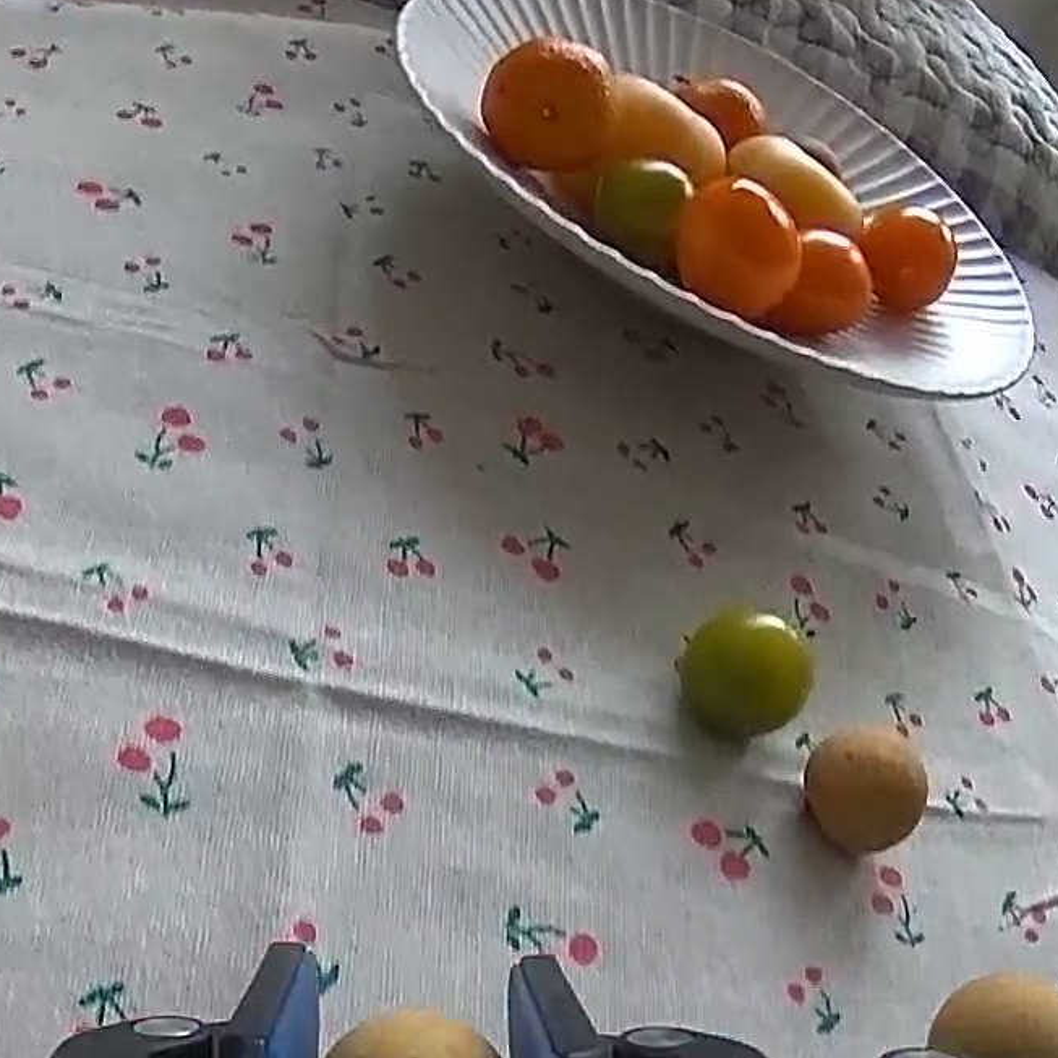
depth from camera for the white ribbed plate
A rough figure will do. Reply in plain English.
Somewhere near 319 mm.
depth from camera for the green fruit located at (747, 665)
A rough figure will do. Reply in plain English.
Somewhere near 235 mm.
What gripper opening do I need for the green fruit located at (747, 665)? A rough figure will do. Reply in plain English.
It measures about 27 mm.
